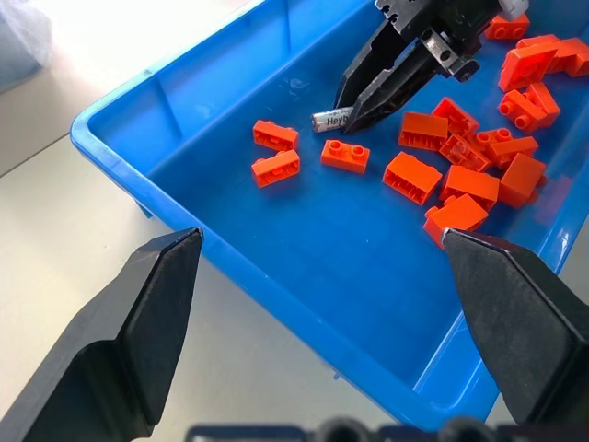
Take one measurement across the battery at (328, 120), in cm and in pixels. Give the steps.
Actual size ≈ 2.6 cm
Edges: (312, 124), (349, 116)
Apparent size = √((349 - 312)² + (124 - 116)²) = 38 px
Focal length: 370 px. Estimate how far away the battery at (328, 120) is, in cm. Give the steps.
Depth = focal length · actual size / apparent size = 370 · 2.6 / 38 = 25.3 cm
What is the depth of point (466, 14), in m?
0.192
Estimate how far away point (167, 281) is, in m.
0.076
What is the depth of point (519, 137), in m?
0.245
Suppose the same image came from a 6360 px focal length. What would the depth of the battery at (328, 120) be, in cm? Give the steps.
Depth = focal length · actual size / apparent size = 6360 · 2.6 / 38 = 435.2 cm
